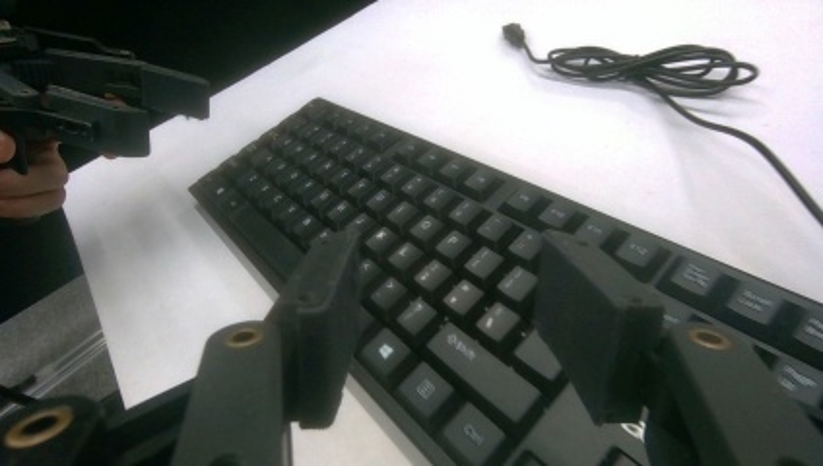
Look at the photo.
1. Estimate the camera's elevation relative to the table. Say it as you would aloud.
seventeen centimetres
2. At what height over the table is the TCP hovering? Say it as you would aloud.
eight centimetres
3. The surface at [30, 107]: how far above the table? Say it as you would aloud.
twelve centimetres
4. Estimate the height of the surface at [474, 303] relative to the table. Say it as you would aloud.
two centimetres
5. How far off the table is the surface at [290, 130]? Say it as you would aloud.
two centimetres
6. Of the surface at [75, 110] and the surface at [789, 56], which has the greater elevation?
the surface at [75, 110]
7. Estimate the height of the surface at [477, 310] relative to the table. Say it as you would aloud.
two centimetres
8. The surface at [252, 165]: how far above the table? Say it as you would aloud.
two centimetres
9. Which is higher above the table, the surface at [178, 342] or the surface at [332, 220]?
the surface at [332, 220]
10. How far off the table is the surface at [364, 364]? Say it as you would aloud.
two centimetres
